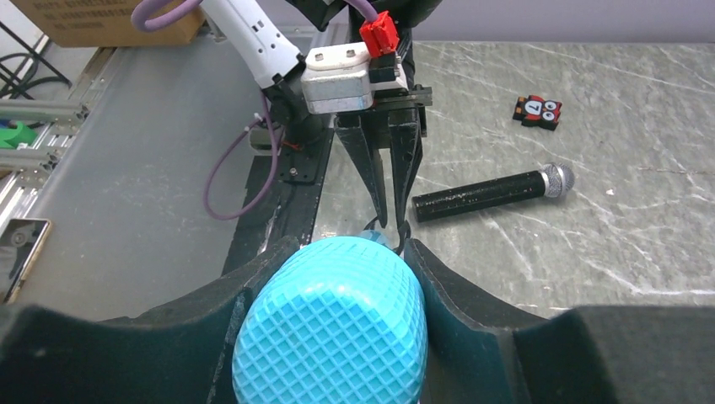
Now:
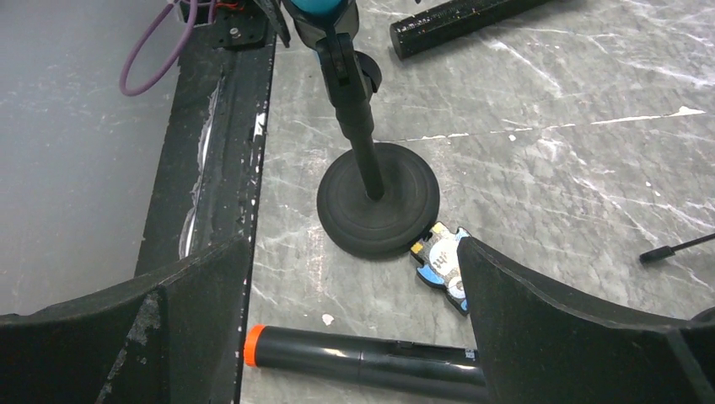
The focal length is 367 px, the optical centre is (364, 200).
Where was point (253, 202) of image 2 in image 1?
hidden
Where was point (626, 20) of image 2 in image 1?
[591, 223]
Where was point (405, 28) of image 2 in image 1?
[423, 204]
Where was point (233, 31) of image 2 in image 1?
[292, 170]
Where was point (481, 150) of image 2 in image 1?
hidden
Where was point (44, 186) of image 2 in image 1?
[133, 272]
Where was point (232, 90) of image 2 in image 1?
[284, 219]
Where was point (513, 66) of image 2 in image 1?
[501, 245]
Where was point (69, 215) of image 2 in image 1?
[149, 302]
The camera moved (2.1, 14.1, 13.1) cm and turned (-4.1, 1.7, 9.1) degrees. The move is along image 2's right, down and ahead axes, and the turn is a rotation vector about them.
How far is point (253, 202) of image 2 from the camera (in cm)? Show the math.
In image 1: hidden, so can't triangulate
Estimated depth: about 37.0 cm
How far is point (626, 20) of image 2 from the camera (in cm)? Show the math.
In image 1: (591, 223)
Lens distortion: small
Corrected for the turn = (591, 223) rotated by (4.1, -1.7, -9.1) degrees = (575, 162)
Shift in y = 162 - 20 = 142 px
Pixels from centre = 162 - 200 = -38 px
Depth = (focal length * move down - pixels from centre * move ahead) / shift = (367 * 14.1 - (-38) * 13.1) / 142 = (5174.7 - (-497.8)) / 142 = 5672.5 / 142 = 39.9 cm
